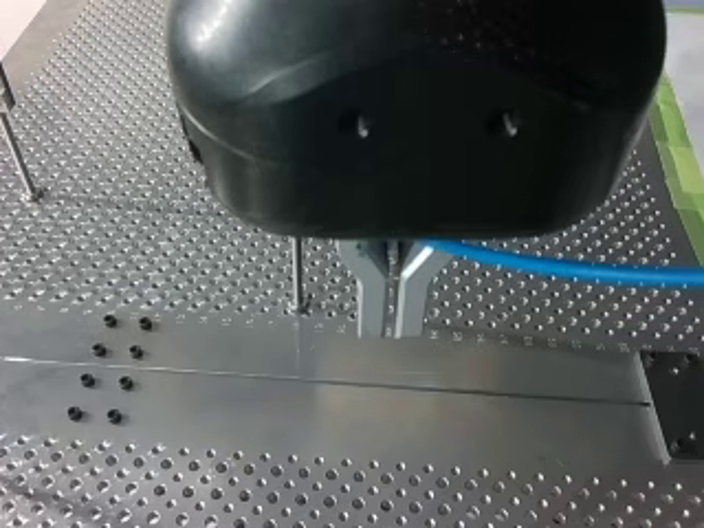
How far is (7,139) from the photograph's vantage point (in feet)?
2.04

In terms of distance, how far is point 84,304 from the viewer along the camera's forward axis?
58.2 cm

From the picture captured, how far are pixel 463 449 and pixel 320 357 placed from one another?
0.449ft

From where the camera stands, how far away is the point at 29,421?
1.643 feet

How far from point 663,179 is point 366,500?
19.25 inches

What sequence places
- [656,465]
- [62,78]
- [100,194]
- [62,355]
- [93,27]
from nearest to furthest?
[656,465] < [62,355] < [100,194] < [62,78] < [93,27]

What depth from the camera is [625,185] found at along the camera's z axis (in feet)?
2.36

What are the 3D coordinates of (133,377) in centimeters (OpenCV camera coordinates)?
(-17.6, 9.1, 53.2)

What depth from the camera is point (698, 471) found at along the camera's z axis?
49.5cm

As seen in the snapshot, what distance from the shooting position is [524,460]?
497mm

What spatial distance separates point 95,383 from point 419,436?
25.8 cm

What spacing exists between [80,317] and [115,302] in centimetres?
3.2

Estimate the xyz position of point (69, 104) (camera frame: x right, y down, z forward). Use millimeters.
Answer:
(-330, -186, 784)

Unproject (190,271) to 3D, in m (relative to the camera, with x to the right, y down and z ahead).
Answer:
(-0.149, 0.007, 0.613)

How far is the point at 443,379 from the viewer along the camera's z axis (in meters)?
0.54

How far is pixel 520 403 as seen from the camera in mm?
531

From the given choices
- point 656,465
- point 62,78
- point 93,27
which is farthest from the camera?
point 93,27

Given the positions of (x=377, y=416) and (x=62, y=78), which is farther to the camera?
(x=62, y=78)

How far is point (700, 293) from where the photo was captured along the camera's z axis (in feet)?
2.02

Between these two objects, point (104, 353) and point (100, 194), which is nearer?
point (104, 353)

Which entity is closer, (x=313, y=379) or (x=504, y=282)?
(x=313, y=379)

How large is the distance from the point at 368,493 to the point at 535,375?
17.3cm

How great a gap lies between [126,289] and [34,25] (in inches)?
20.21
